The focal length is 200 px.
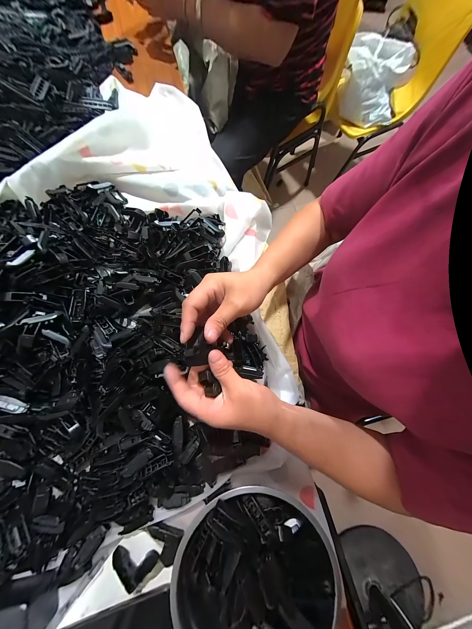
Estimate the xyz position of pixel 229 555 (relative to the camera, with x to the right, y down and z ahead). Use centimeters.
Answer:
(-0.8, 29.8, 24.8)

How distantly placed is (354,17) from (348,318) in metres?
0.979

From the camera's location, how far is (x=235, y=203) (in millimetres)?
406

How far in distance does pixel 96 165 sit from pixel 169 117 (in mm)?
194

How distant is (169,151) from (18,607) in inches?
29.44

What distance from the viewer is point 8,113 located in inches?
15.51

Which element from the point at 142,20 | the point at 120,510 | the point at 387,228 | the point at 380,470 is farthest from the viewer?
the point at 142,20

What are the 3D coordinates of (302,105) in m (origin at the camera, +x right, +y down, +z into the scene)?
(0.216, -0.679, 0.653)

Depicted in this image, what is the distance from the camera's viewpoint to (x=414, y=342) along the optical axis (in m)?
0.187

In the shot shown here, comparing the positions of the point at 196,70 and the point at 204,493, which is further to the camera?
the point at 196,70

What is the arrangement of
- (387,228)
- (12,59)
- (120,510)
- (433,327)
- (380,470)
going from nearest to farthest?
(433,327) < (387,228) < (380,470) < (120,510) < (12,59)

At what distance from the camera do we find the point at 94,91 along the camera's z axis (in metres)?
0.450

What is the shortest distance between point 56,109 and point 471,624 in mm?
1874

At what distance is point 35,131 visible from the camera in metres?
0.404

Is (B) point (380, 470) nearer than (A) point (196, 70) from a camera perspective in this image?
Yes

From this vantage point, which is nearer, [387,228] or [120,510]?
[387,228]

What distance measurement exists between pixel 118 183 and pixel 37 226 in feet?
0.585

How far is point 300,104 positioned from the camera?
0.648 m

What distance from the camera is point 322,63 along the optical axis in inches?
23.12

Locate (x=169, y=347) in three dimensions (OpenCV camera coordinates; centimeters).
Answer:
(-10.3, 5.1, 30.9)

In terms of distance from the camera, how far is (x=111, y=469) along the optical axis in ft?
0.954

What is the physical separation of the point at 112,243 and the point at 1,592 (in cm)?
54.1

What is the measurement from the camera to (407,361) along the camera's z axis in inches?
7.49
